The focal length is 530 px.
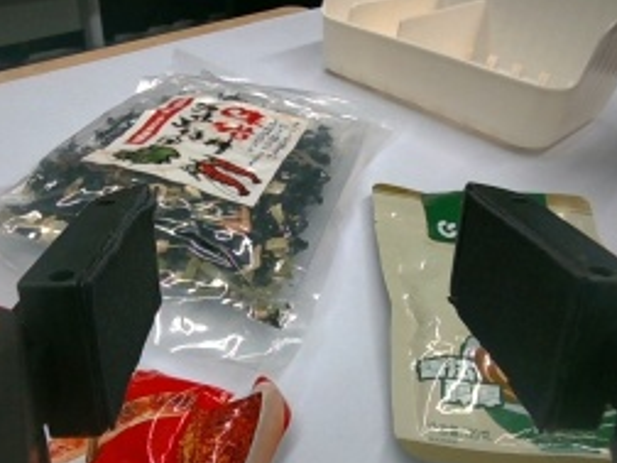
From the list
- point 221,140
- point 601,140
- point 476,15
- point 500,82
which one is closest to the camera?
point 221,140

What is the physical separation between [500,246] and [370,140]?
299 mm

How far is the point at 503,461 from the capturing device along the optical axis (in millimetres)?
192

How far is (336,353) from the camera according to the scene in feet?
0.747

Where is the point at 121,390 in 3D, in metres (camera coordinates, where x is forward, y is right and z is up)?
(0.082, -0.030, -0.026)

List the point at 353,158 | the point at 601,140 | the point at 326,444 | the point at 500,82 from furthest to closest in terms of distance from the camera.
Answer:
the point at 601,140
the point at 500,82
the point at 353,158
the point at 326,444

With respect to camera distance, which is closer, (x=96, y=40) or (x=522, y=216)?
(x=522, y=216)

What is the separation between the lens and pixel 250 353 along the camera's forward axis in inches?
8.57

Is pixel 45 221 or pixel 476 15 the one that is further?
pixel 476 15

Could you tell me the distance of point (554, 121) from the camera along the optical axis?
14.85 inches

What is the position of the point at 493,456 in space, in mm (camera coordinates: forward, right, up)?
(191, 66, -81)

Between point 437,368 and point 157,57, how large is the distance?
0.391 meters

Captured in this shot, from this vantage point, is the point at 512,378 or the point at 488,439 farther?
the point at 488,439

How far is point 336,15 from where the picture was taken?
0.465 m

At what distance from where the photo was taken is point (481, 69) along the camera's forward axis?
1.252 ft

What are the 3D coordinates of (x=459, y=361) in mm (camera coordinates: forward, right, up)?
(224, 62, -54)

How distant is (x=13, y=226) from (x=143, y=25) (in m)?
2.525

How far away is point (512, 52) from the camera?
0.496 m

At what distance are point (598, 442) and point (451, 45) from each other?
0.373 m

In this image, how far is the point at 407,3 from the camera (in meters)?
0.487

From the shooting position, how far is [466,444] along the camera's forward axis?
0.192 m

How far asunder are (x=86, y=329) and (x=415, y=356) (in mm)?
176

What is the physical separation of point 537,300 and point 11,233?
0.767 feet
